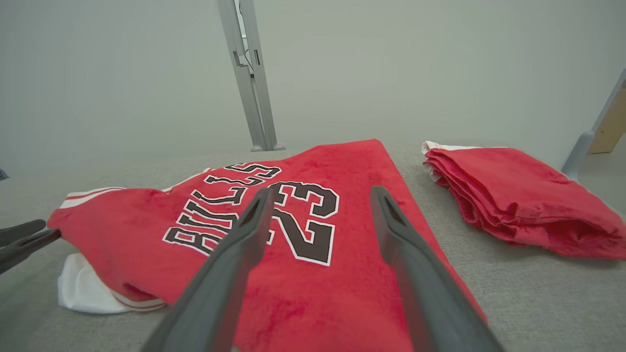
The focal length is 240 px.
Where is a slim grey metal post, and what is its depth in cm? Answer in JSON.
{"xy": [249, 83], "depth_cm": 63.6}
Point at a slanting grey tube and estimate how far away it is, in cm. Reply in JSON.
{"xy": [577, 153], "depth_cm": 69.8}
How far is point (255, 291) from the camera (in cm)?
19.4
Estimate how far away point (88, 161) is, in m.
0.779
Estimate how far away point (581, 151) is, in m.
0.685
